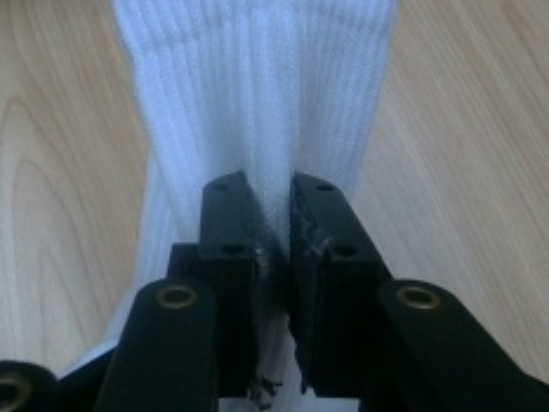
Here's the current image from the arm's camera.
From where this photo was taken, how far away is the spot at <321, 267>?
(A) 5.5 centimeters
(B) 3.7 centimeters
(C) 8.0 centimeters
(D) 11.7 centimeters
C
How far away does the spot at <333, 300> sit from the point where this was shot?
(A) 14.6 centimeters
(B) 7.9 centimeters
B
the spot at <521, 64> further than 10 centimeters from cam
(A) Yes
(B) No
A
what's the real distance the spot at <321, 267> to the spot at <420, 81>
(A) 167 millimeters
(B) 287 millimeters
A
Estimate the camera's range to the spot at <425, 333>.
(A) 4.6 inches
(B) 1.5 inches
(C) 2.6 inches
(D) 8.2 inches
C
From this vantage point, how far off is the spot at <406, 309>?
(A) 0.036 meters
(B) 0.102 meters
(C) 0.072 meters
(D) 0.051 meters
C
